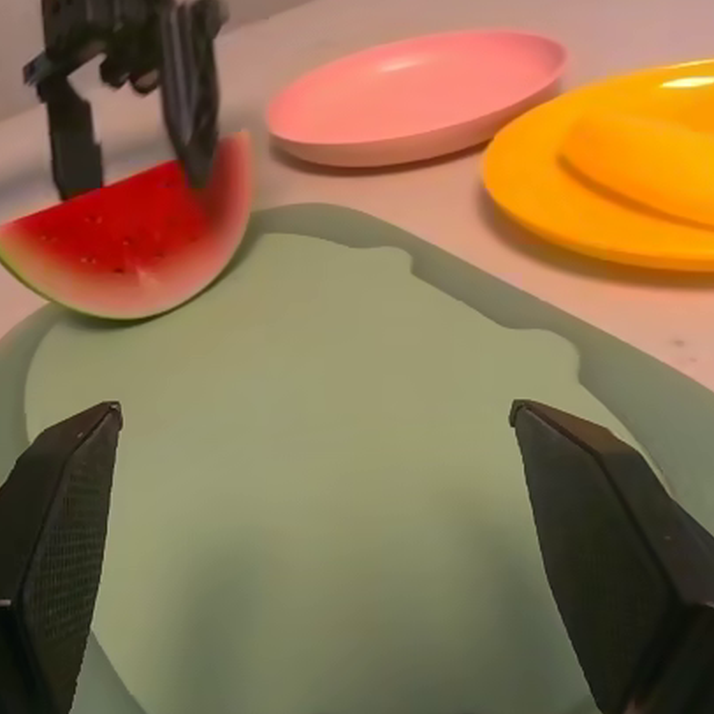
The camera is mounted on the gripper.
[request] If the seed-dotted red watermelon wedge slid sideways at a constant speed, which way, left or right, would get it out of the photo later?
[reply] right
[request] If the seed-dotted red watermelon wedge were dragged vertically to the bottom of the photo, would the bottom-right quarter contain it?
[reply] no
